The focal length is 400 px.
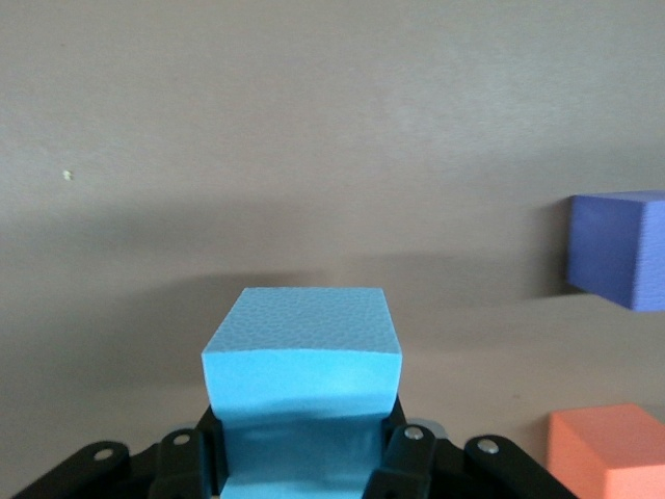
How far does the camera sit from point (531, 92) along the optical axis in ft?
0.803

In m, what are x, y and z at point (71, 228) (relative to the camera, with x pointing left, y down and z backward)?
(0.164, -0.014, -0.248)

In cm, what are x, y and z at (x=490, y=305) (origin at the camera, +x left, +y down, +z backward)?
(-10.6, 3.7, -27.3)

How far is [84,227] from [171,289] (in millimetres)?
65

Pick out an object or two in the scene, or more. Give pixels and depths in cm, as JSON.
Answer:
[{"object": "blue block", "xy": [301, 359], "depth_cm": 11.9}]

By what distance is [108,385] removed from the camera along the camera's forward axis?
0.889 ft

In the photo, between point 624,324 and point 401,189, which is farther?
point 624,324

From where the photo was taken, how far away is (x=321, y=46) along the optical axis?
234 millimetres

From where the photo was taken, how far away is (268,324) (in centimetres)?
13.6

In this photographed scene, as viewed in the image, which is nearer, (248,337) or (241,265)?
(248,337)

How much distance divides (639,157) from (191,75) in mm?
283

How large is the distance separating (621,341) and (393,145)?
21.5 cm

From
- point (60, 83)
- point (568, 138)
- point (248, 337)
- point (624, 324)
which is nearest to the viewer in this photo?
point (248, 337)

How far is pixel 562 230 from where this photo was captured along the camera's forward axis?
26.2cm

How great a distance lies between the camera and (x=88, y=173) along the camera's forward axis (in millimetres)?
241

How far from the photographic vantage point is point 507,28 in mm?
237

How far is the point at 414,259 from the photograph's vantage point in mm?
264

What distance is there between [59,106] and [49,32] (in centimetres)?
3.9
